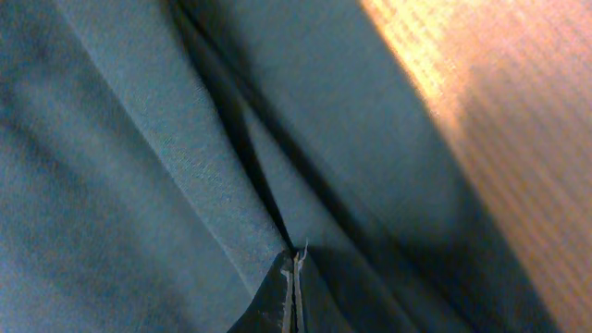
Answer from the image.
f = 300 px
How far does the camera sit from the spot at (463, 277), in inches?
4.7 inches
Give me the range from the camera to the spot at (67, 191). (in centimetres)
10.7 centimetres
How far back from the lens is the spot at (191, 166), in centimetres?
10.8 centimetres
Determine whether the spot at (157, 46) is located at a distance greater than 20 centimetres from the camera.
no
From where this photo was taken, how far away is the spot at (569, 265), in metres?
0.124 metres
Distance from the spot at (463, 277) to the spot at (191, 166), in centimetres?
11.5 centimetres
